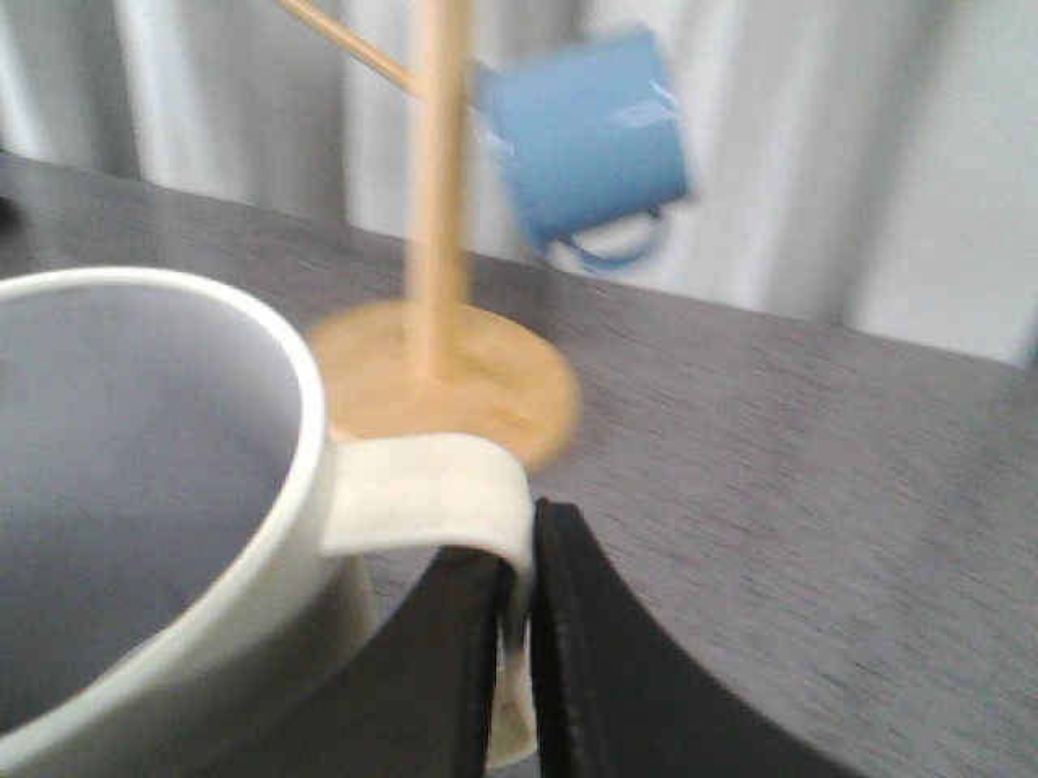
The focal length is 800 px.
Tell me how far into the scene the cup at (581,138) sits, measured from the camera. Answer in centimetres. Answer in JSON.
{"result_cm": 28.6}
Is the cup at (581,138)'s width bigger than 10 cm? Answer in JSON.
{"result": false}
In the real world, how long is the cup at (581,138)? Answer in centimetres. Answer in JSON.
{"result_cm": 9.1}
